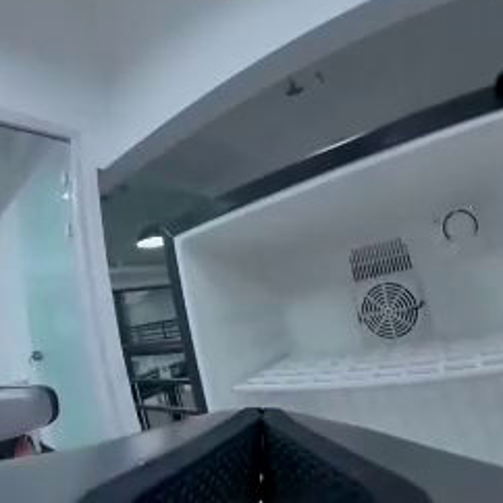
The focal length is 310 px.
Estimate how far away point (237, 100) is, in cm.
150.4
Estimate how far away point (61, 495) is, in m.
0.045
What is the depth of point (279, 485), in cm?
9.2
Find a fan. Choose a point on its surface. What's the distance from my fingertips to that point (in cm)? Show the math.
Where the fingertips would meet: pixel (246, 411), depth ≈ 10.7 cm
Fan: pixel (391, 308), depth ≈ 43.1 cm
Ahead = object depth - fingertip depth = 43.1 - 10.7 = 32.4 cm
Right of the fingertips ≈ 18.7 cm
Down from the fingertips ≈ 1.2 cm
Straight-line distance = √(ahead² + right² + down²) = √(32.4² + 18.7² + 1.2²) = 37.4 cm
